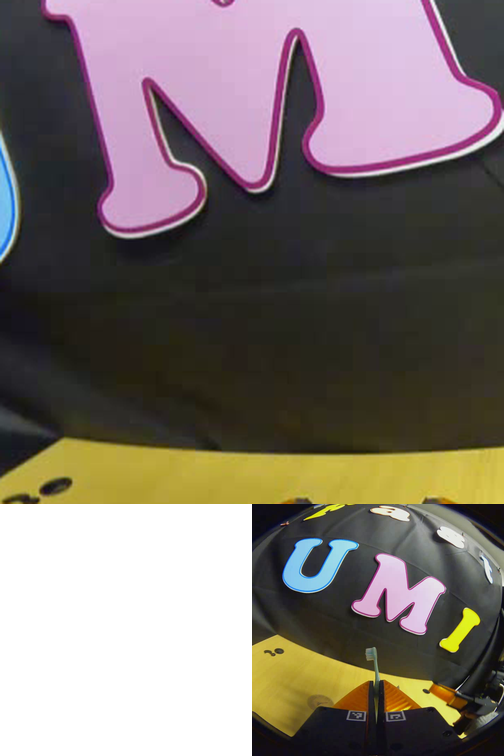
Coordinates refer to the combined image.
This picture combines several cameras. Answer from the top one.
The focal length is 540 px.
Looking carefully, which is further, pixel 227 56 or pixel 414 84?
pixel 227 56

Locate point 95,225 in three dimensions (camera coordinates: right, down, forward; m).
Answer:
(-0.156, -0.030, 0.508)

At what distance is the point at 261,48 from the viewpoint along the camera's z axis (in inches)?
15.02

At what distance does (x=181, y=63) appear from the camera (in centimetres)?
41.2

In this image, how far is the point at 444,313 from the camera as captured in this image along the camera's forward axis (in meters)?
0.40

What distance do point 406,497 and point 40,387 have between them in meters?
0.55

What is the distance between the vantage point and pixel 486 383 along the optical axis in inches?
16.05

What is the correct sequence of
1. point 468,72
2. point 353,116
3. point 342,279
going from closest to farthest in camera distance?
point 468,72 < point 353,116 < point 342,279

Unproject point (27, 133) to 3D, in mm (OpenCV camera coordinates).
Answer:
(-239, -137, 505)

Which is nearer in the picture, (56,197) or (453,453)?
(453,453)

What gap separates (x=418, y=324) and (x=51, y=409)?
0.59 m

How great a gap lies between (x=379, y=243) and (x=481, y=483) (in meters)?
0.26

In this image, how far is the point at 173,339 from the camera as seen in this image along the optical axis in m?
0.54

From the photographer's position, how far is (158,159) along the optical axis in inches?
17.67

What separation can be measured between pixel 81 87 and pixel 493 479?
21.57 inches

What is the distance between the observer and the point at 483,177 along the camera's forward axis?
349 millimetres

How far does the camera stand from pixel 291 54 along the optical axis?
0.38m

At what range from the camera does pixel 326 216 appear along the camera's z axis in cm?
40.8

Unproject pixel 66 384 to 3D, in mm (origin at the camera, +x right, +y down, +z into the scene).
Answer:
(-268, 205, 692)

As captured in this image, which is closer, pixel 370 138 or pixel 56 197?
pixel 370 138

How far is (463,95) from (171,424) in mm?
538

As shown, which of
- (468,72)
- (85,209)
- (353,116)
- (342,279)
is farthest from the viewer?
(85,209)

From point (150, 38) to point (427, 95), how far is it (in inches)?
9.42
